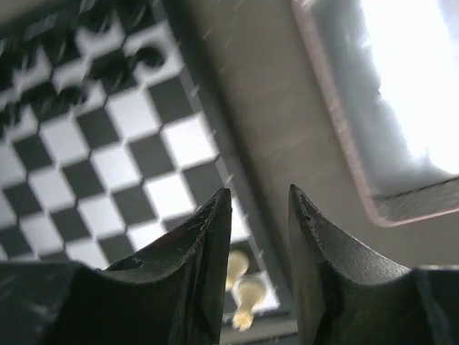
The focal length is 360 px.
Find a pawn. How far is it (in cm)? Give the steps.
Pixel: (252, 289)
Opposite edges: (245, 329), (253, 279)
Apparent size = sqrt((253 - 245)^2 + (329 - 279)^2) = 51 px
Actual size ≈ 4.1 cm
Distance from the camera = focal length * actual size / apparent size = 360 * 4.1 / 51 = 28.9 cm
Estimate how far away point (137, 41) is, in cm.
26.6
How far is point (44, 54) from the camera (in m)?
0.279
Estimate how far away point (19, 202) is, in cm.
32.6
